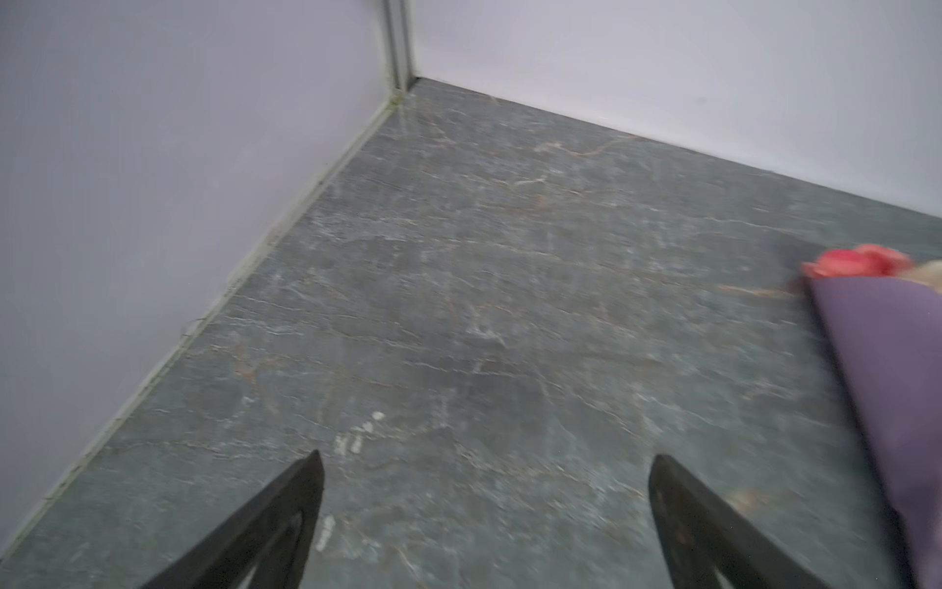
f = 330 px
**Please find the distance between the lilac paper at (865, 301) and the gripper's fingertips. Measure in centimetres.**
My estimate: 32.9 centimetres.

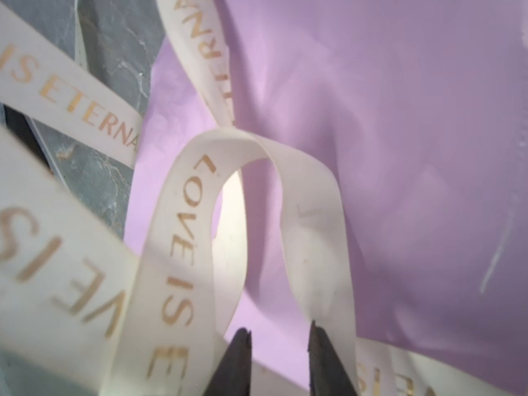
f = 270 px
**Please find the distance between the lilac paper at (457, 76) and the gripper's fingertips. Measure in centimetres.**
My estimate: 9.8 centimetres.

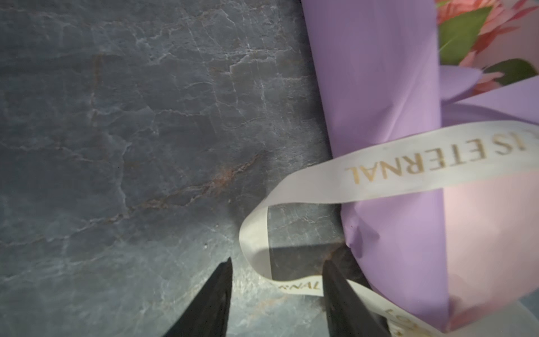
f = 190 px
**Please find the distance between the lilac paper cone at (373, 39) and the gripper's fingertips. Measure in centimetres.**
My estimate: 12.1 centimetres.

